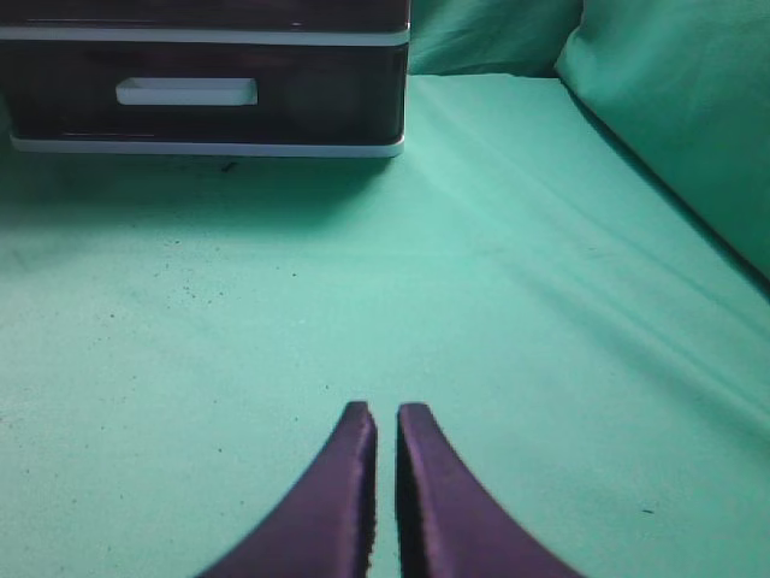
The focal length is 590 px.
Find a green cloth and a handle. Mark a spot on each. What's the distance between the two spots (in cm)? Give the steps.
Green cloth: at (671, 71), depth ≈ 42.9 cm
Handle: at (135, 90), depth ≈ 44.3 cm
Offset in the image plane ≈ 39.3 cm
Depth offset = 44.3 - 42.9 = 1.4 cm
Straight-line distance = √(offset in the image plane² + depth offset²) = √(39.3² + 1.4²) = 39.3 cm
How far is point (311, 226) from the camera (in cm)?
41.2
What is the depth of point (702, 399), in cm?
29.4
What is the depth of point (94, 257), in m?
0.383
